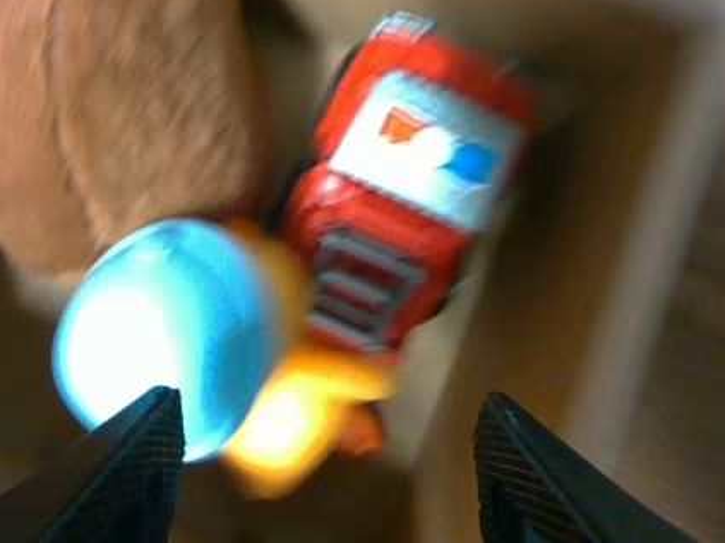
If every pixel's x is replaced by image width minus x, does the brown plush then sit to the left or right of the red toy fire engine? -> right
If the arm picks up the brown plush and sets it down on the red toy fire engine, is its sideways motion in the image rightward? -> yes
